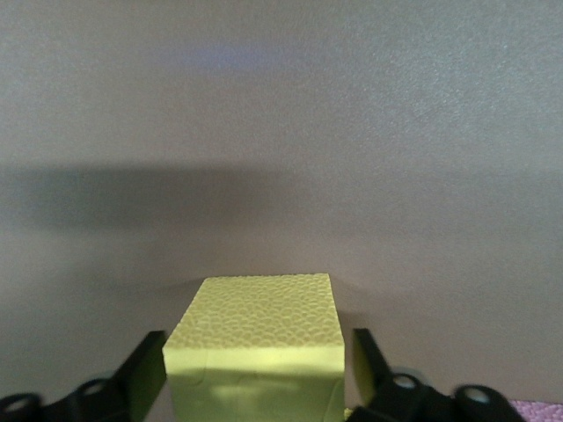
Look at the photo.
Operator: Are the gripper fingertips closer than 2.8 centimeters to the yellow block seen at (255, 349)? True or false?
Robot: False
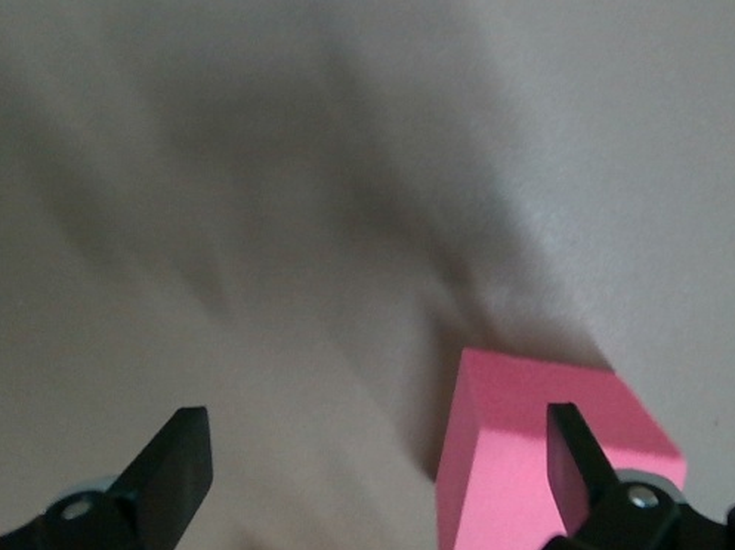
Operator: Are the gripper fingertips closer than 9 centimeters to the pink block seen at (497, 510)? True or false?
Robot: True
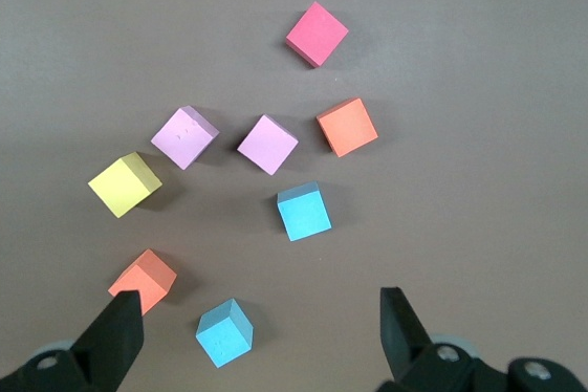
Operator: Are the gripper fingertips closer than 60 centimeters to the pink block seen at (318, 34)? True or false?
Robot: True
